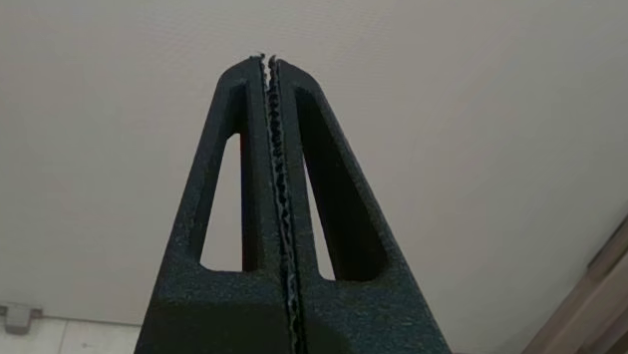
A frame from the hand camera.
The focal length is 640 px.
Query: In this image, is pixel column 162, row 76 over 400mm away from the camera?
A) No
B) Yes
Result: B) Yes
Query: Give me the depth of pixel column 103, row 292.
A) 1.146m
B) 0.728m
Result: B) 0.728m
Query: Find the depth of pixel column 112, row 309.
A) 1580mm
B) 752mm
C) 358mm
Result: B) 752mm
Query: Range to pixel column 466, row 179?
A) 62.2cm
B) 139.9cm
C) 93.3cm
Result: A) 62.2cm
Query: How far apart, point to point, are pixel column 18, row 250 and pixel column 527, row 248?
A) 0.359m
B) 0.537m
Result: B) 0.537m
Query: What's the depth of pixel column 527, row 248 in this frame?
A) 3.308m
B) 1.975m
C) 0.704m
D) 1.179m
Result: C) 0.704m
